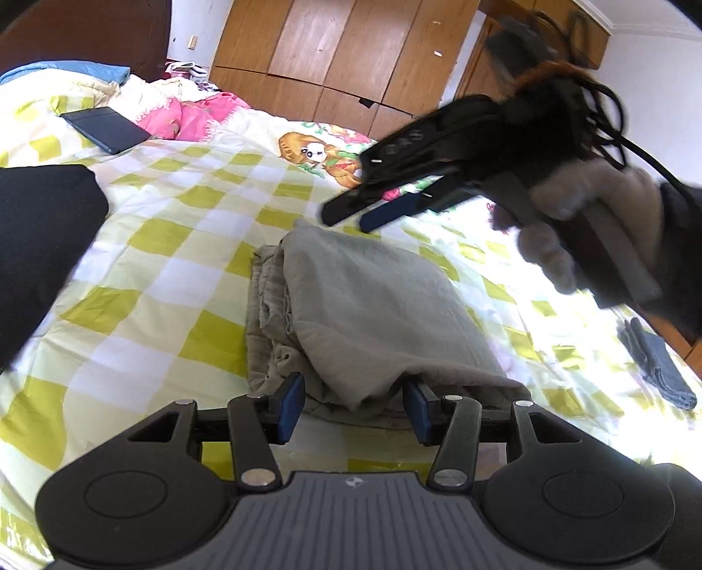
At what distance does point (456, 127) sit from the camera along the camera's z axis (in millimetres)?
145

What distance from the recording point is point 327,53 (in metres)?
1.769

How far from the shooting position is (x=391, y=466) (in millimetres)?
176

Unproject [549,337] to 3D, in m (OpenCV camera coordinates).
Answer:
(0.288, 0.048, 0.422)

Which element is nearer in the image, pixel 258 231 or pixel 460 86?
pixel 258 231

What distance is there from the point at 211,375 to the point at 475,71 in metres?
3.259

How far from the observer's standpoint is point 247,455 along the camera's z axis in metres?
0.067

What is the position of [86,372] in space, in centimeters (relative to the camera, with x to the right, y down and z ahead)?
(-16.4, 4.1, 14.7)

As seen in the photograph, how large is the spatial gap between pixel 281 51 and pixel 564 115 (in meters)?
2.410

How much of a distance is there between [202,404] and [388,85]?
242.6 centimetres

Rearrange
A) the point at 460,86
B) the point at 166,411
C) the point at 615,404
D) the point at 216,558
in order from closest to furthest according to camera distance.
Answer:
the point at 216,558
the point at 166,411
the point at 615,404
the point at 460,86

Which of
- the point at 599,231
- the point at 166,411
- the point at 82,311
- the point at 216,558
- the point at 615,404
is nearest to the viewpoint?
the point at 216,558

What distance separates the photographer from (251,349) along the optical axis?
0.211 m

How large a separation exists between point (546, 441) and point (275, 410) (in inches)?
3.20

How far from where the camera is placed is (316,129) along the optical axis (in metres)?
1.043

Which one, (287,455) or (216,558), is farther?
(287,455)

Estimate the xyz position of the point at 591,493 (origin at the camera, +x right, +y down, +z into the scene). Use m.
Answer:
(0.049, 0.039, 0.045)

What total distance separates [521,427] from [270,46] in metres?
2.540

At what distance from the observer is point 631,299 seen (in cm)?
13.0

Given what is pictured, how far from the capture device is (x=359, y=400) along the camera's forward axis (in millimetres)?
146

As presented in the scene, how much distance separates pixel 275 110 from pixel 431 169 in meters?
2.346

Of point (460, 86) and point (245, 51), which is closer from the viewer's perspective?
point (245, 51)

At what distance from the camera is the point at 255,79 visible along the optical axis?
1.848 meters
